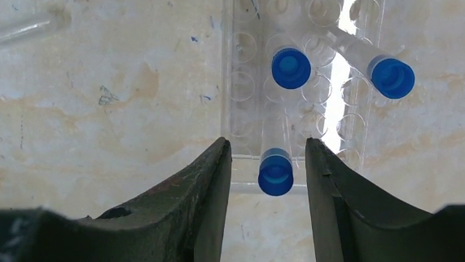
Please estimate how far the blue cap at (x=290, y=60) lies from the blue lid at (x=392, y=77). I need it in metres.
Approximately 0.036 metres
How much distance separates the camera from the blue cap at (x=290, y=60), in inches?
Approximately 4.5 inches
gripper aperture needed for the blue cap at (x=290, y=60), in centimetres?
Approximately 1.3 centimetres
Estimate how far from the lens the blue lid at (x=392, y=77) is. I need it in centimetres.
Approximately 12.0 centimetres
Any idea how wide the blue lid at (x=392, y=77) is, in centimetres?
Approximately 1.7 centimetres
